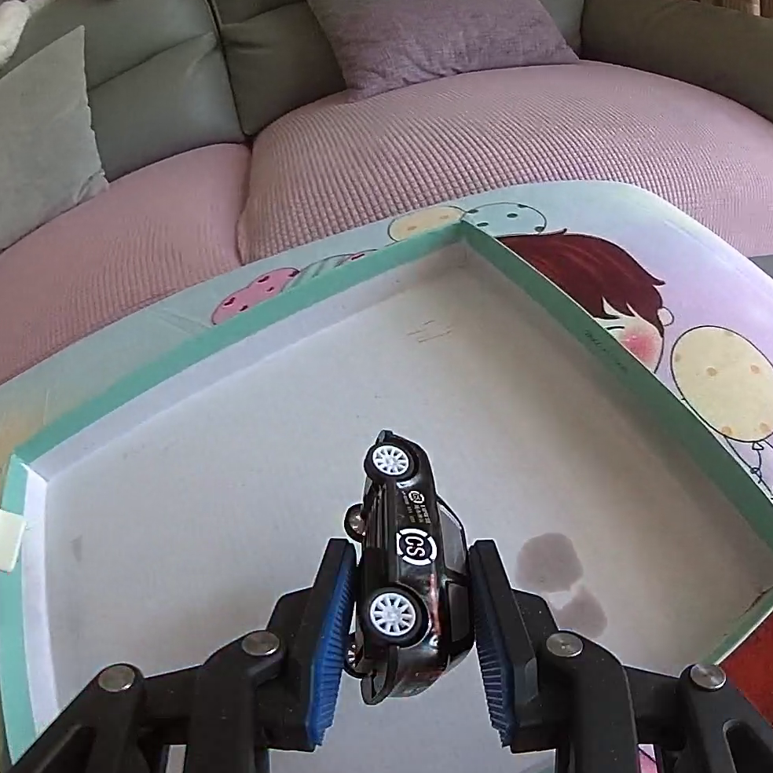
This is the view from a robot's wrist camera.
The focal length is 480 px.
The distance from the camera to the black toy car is 0.10 m.
